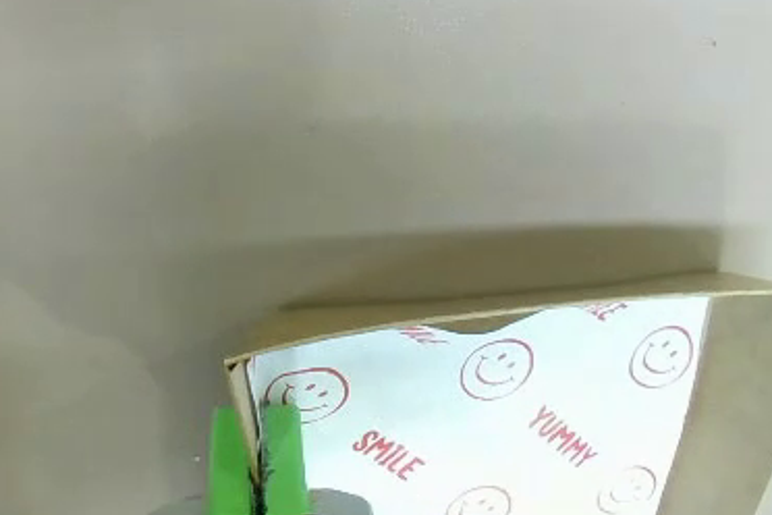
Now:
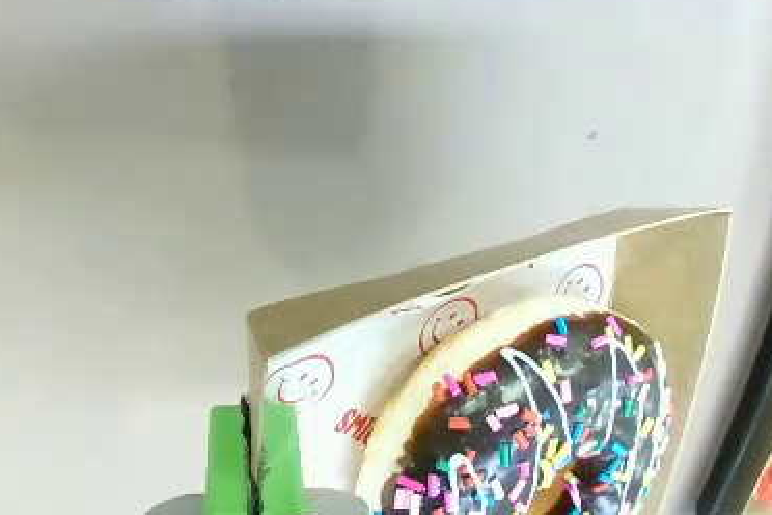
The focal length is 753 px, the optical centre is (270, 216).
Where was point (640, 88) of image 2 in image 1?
out of view
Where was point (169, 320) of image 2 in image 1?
out of view
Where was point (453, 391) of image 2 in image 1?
out of view
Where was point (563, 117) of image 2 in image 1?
out of view
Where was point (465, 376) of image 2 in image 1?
out of view
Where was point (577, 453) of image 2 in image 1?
out of view
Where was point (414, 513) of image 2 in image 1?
out of view
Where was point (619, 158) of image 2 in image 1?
out of view
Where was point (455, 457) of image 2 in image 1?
out of view
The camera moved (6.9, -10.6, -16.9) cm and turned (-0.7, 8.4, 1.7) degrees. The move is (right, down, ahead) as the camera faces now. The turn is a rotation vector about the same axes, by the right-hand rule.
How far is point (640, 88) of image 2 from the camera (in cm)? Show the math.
In image 1: out of view, so can't triangulate
Depth ≈ 31.4 cm
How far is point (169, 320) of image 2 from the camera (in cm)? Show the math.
In image 1: out of view, so can't triangulate
Depth ≈ 30.7 cm
